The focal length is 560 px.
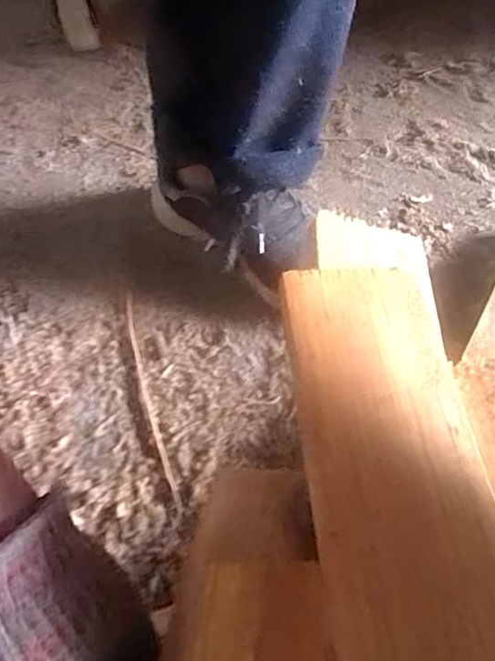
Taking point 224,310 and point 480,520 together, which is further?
point 224,310

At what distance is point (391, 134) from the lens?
2.199ft

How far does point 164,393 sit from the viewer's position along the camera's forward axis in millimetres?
500

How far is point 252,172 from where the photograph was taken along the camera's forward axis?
438 mm

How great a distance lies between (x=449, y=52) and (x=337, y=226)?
681 millimetres

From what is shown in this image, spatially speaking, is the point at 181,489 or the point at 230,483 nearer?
the point at 230,483

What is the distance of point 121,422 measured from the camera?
49.1cm

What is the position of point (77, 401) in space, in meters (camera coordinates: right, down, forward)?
(-0.134, 0.048, 0.507)

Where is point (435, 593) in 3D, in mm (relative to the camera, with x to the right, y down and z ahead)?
(60, 77, 193)

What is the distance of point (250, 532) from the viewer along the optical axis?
25.1cm

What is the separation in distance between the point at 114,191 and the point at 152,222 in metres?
0.09

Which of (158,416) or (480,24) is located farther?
(480,24)

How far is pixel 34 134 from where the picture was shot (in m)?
0.79

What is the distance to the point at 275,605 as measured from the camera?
21.3 cm

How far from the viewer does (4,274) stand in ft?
2.00

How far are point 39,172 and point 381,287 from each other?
1.983 feet

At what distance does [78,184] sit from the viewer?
0.70 meters

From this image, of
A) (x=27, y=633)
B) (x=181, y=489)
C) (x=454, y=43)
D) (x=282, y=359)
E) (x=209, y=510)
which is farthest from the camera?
(x=454, y=43)

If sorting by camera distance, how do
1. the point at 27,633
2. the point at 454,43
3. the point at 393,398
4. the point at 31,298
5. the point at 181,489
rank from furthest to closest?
the point at 454,43 > the point at 31,298 > the point at 181,489 > the point at 393,398 > the point at 27,633

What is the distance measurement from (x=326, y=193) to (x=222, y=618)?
0.48 meters

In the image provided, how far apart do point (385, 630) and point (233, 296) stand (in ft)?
1.28

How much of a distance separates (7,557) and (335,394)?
114 millimetres

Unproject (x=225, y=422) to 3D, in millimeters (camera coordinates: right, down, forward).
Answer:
(-14, 64, 476)
